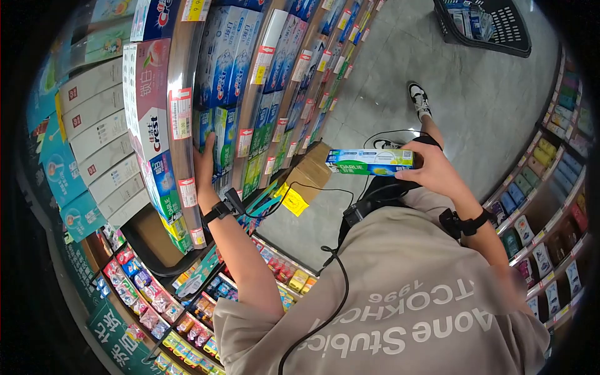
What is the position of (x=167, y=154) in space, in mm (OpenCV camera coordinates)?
(-260, -68, 282)

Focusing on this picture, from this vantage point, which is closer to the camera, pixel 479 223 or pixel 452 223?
pixel 479 223

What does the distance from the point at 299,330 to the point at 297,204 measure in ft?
3.234

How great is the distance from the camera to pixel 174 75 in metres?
0.192

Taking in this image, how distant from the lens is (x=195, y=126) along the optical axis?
37.0cm

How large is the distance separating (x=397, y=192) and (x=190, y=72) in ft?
1.893

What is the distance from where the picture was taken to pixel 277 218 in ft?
6.938

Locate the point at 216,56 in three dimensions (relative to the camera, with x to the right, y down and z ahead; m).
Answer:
(-0.163, -0.240, 0.252)

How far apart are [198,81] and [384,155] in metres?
0.412

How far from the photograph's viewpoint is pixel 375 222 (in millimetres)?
420

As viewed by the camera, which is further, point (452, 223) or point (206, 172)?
point (206, 172)

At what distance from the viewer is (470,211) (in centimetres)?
25.0

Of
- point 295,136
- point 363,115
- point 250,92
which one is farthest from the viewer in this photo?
point 363,115

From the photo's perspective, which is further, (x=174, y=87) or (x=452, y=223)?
(x=452, y=223)

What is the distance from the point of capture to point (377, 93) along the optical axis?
104.9cm

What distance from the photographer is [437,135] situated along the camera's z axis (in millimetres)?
684

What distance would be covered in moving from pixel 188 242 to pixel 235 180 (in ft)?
0.830

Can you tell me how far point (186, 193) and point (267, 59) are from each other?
0.348 metres

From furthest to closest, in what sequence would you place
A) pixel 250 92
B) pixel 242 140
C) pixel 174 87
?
pixel 242 140, pixel 250 92, pixel 174 87

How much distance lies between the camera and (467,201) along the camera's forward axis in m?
0.252

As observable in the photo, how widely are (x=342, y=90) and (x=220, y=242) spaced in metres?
1.165

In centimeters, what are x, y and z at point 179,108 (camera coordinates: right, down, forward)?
(-20.4, -13.1, 23.6)

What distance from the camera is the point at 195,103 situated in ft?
1.093
